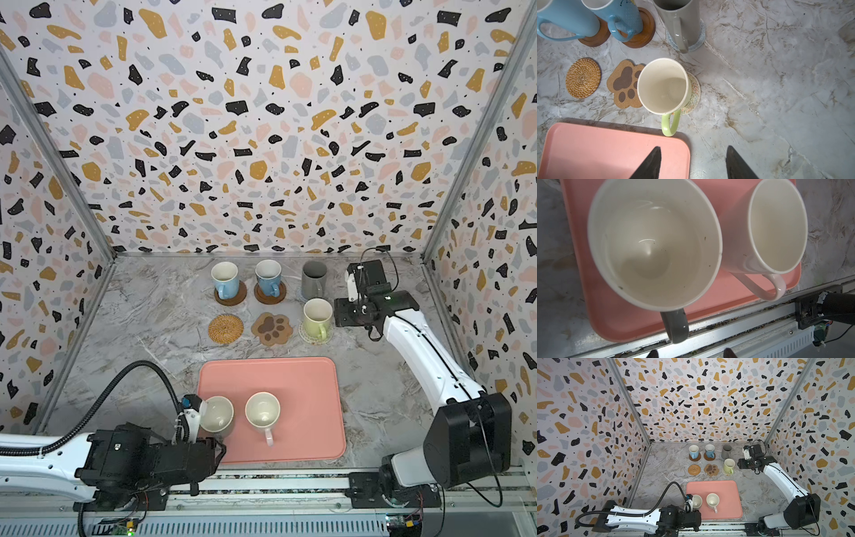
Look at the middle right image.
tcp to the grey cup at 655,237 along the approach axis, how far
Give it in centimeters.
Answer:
9 cm.
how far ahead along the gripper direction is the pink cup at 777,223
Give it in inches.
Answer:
4 in.
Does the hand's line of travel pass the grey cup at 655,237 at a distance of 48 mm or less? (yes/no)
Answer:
No.
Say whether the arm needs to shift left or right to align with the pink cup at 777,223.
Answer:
Right.
